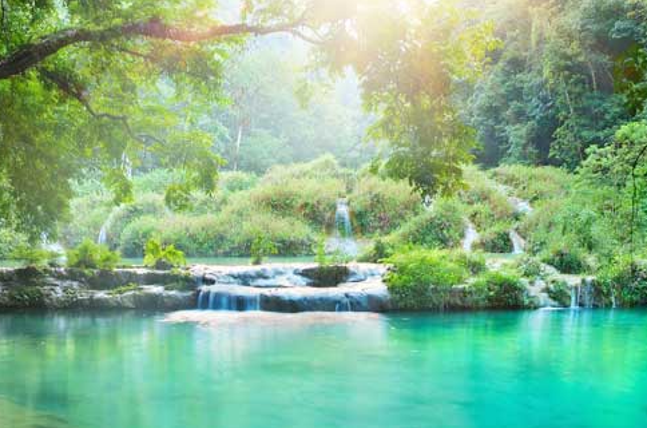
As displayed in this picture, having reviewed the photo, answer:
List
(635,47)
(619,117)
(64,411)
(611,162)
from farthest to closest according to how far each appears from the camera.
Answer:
(619,117) > (611,162) > (64,411) > (635,47)

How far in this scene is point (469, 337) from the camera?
13185mm

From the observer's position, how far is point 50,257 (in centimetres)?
1751

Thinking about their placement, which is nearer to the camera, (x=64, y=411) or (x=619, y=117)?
(x=64, y=411)

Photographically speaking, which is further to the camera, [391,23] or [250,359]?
[250,359]

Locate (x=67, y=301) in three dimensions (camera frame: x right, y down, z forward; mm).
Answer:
(-6010, 2052, 15898)

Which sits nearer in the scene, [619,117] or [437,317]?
[437,317]

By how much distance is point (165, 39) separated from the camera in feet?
28.3

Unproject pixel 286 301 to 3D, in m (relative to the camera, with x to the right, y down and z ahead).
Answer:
(-0.86, 2.02, 16.10)

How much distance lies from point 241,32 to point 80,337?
711 centimetres

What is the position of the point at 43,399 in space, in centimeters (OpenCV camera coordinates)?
(-327, 217, 785)

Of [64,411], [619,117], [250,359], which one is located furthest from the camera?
[619,117]

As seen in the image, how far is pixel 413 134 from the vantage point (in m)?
7.99

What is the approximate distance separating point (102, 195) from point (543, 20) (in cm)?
2426

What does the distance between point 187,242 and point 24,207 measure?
17147mm

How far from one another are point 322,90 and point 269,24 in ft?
3.37

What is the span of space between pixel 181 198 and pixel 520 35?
32308 mm

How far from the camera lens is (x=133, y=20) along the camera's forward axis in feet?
28.1

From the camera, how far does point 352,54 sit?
7.84 meters

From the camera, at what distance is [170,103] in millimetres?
11833

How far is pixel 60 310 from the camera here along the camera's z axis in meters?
15.9

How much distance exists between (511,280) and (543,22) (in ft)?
80.0

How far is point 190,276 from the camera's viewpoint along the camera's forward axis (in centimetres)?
1680
